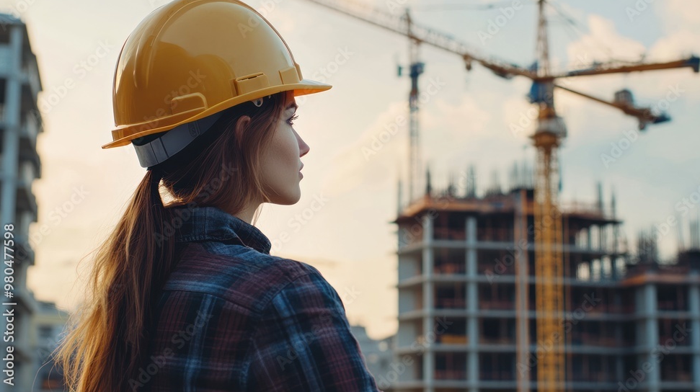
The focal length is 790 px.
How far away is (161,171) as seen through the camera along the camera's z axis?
153cm

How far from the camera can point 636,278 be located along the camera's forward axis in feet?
179

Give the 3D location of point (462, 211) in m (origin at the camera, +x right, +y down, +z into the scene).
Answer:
(7.85, 1.08, 55.16)

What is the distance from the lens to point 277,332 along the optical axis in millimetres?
1116

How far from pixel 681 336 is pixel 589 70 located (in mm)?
19181

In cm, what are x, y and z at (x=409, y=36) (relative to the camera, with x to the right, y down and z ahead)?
(436, -1177, 5824)

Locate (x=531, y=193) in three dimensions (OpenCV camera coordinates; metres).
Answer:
(13.24, -0.18, 57.54)

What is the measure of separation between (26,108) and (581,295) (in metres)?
38.8

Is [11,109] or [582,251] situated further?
[582,251]

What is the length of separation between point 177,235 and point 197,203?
7cm

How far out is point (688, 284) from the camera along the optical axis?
53.8 metres

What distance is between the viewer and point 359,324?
6230 cm

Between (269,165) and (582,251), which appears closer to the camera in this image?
(269,165)

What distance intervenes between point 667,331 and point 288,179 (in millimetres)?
57237

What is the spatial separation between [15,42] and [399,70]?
3770 cm

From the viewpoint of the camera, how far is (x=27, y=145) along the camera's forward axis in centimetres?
3236

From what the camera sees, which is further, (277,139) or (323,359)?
(277,139)

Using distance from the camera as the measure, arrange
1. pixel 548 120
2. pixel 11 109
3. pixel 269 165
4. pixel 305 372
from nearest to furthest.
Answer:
pixel 305 372, pixel 269 165, pixel 11 109, pixel 548 120

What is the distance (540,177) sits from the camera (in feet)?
168

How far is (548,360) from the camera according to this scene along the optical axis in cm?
5044

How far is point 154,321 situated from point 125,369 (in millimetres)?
102

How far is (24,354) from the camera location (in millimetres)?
31941

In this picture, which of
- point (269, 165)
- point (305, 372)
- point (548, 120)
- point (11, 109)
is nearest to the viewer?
point (305, 372)
